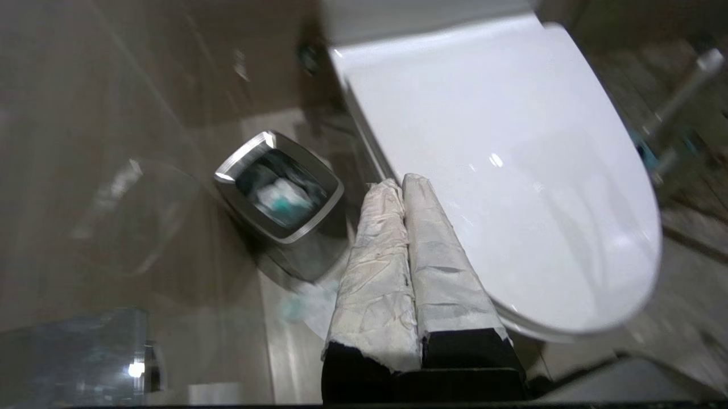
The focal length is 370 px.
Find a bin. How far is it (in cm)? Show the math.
Location: (304, 240)
Edge pixels: (253, 233), (330, 170)
Apparent size = √((330 − 253)² + (233 − 170)²) = 99 px
Physical size ≈ 18.1 cm
Depth = focal length × physical size / apparent size = 370 × 18.1 / 99 = 67.6 cm
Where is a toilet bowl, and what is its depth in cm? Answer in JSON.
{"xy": [481, 108], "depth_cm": 56.5}
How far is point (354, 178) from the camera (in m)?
1.02
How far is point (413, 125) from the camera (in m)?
0.56
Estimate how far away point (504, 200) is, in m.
0.50
